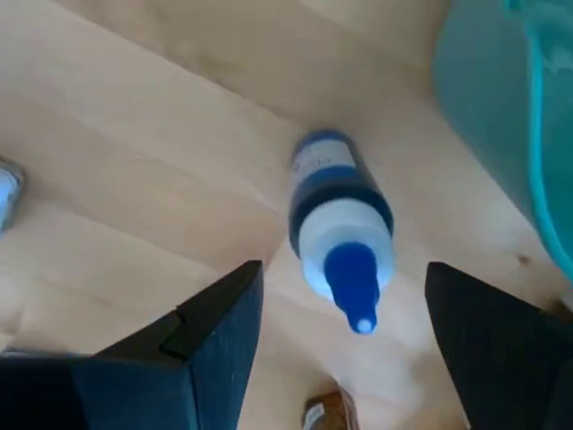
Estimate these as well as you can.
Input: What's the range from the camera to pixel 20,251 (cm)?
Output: I'd estimate 21.2 centimetres.
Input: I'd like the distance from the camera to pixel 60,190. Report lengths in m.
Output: I'd estimate 0.198 metres.
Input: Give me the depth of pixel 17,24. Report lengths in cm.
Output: Its depth is about 16.9 centimetres.
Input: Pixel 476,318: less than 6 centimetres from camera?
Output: no
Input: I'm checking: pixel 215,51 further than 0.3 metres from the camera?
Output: no
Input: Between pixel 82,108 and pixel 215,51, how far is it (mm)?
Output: Best guess: 66 millimetres.
